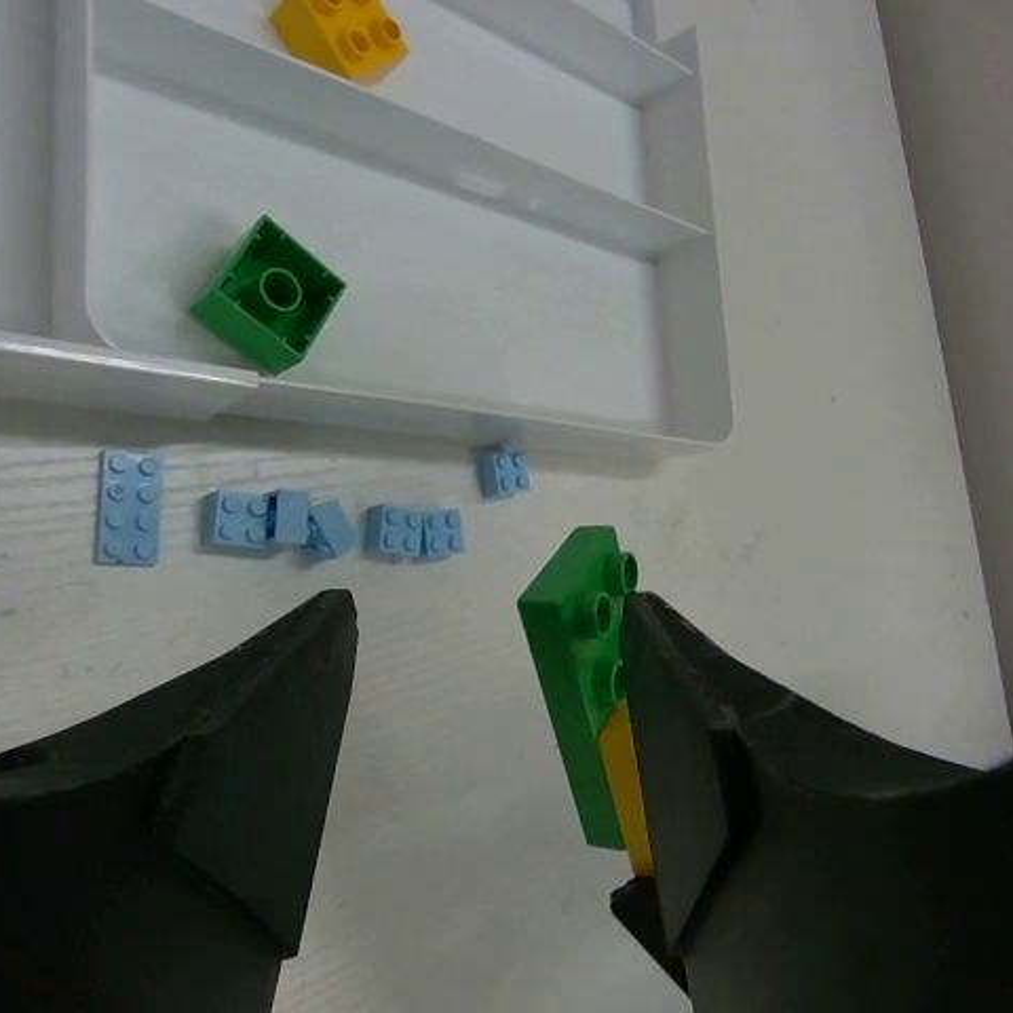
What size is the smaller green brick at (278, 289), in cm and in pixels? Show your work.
Actual size: about 3.6 cm
Opposite edges: (236, 347), (307, 250)
Size in pixels = sqrt((307 - 236)^2 + (347 - 250)^2) = 120 px
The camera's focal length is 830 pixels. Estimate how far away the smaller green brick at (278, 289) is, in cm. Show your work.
Depth = focal length * actual size / size in pixels = 830 * 3.6 / 120 = 24.9 cm
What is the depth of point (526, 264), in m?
0.34
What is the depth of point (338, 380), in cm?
27.8
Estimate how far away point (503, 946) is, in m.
0.30
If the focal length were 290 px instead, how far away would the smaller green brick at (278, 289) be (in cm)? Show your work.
Depth = focal length * actual size / size in pixels = 290 * 3.6 / 120 = 8.7 cm
